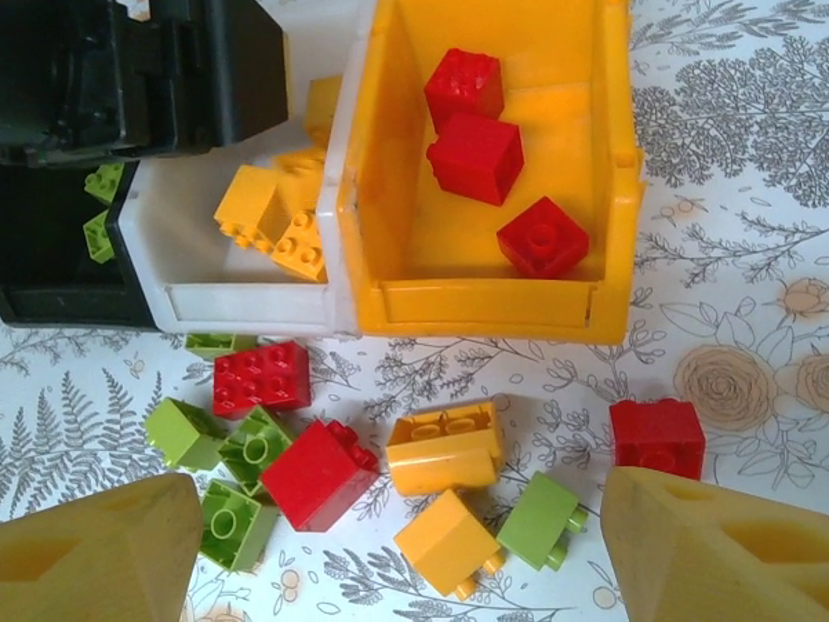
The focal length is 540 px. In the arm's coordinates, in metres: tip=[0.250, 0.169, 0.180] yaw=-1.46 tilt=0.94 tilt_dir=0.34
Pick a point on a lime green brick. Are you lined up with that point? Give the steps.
Lime green brick: at (548, 510)
Going straight down, the gripper lands at: (504, 530)
Error right in the picture: about 0.017 m
Error up in the picture: about 0.006 m
Picture right, in the arm's axes = (cos(yaw), sin(yaw)) = (cos(-1.46), sin(-1.46)) = (0.111, -0.994)
Picture up, in the arm's axes = (-sin(yaw), cos(yaw)) = (0.994, 0.111)
Move = error right * picture right + error up * picture up = 0.017 * (0.111, -0.994) + 0.006 * (0.994, 0.111) = (0.008, -0.016) m
Goal = tip + move = (0.250, 0.169) + (0.008, -0.016) = (0.258, 0.153) m
Distance to move = sqrt(0.008^2 + (-0.016)^2) = 0.018 m
Lined up (within 0.02 m)? 0.018 < 0.02, so yes
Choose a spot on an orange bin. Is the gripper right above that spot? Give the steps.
Orange bin: at (425, 242)
Going straight down, the gripper lands at: (504, 530)
Error right in the picture: about -0.031 m
Error up in the picture: about 0.149 m
Picture right, in the arm's axes = (cos(yaw), sin(yaw)) = (cos(-1.46), sin(-1.46)) = (0.111, -0.994)
Picture up, in the arm's axes = (-sin(yaw), cos(yaw)) = (0.994, 0.111)
Move = error right * picture right + error up * picture up = -0.031 * (0.111, -0.994) + 0.149 * (0.994, 0.111) = (0.145, 0.047) m
Goal = tip + move = (0.250, 0.169) + (0.145, 0.047) = (0.395, 0.216) m
Distance to move = sqrt(0.145^2 + 0.047^2) = 0.152 m
Lined up (within 0.02 m)? 0.152 >= 0.02, so no
